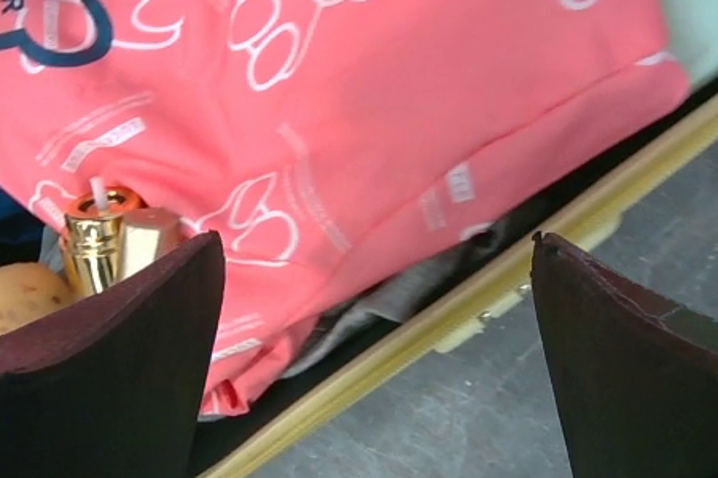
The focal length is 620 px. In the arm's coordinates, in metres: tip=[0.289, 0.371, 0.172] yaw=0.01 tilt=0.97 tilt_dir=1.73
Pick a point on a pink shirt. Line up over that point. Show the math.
Pink shirt: at (352, 26)
Going straight down, the gripper lands at: (394, 236)
Error right in the picture ≈ -0.013 m
Error up in the picture ≈ 0.061 m
Picture right, in the arm's axes = (cos(yaw), sin(yaw)) = (cos(0.01), sin(0.01)) = (1.000, 0.010)
Picture up, in the arm's axes = (-sin(yaw), cos(yaw)) = (-0.010, 1.000)
Move = error right × picture right + error up × picture up = -0.013 × (1.000, 0.010) + 0.061 × (-0.010, 1.000) = (-0.014, 0.061) m
New position = tip + move = (0.289, 0.371) + (-0.014, 0.061) = (0.275, 0.432) m
Length of the move = √((-0.014)² + 0.061²) = 0.063 m
Lined up already (within 0.02 m)? 0.063 ≥ 0.02, so no
